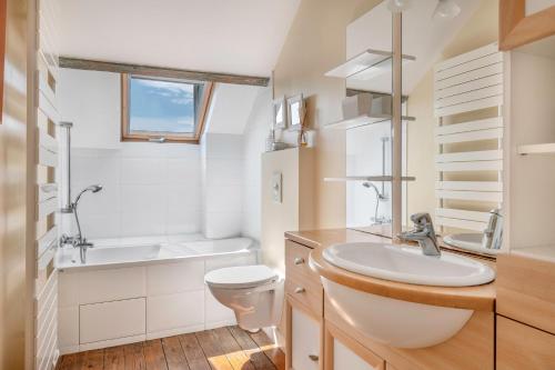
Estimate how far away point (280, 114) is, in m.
2.802
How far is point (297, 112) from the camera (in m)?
2.584
